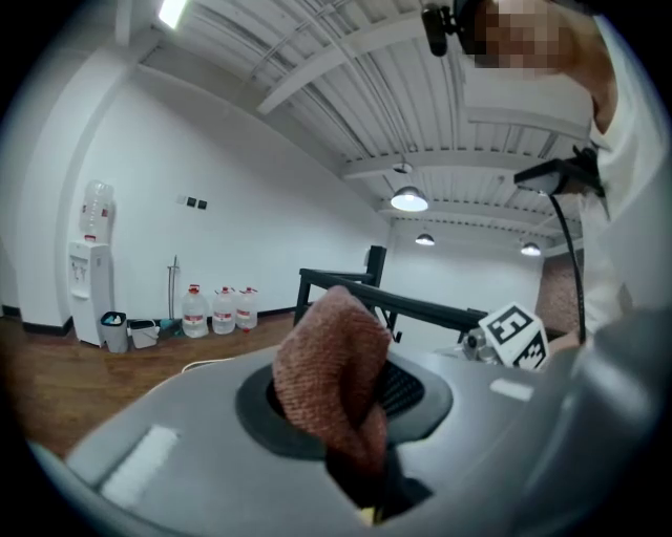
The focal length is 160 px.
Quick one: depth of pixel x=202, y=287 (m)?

1.34 m.

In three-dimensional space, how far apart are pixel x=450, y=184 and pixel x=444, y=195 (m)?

0.57 m.

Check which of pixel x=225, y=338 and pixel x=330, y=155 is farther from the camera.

Pixel x=330, y=155.

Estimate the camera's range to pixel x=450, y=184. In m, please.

2.44 m.

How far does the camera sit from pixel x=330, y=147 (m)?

2.26 m.

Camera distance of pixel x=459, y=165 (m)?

1.53 m.

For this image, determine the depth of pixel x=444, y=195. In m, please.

2.96 m.

